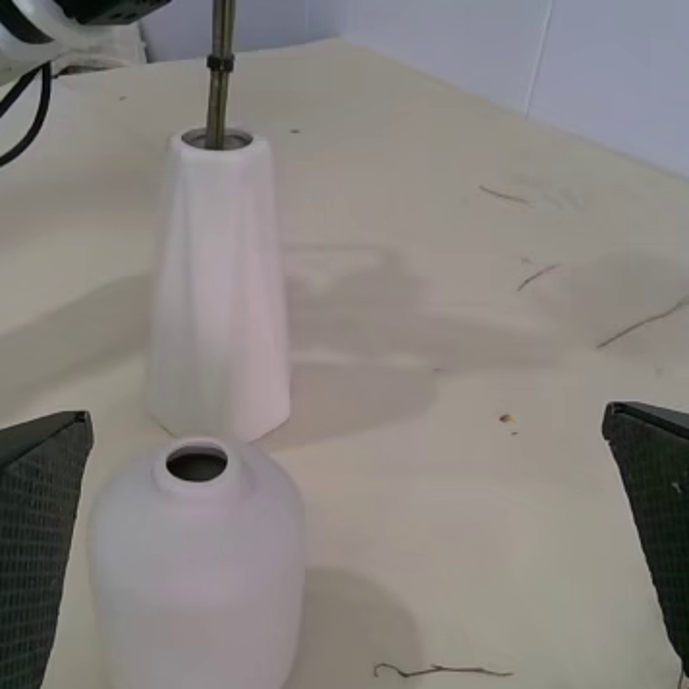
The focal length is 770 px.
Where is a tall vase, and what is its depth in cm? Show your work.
Location: (220, 359)
Edges: (157, 286), (284, 286)
Span in pixels = 284 - 157 = 127 px
Physical span ≈ 5.7 cm
Distance from the camera = focal length × physical span / span in pixels = 770 × 5.7 / 127 = 34.6 cm
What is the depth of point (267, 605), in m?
0.236
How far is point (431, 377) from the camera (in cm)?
43.7
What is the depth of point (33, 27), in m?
0.321
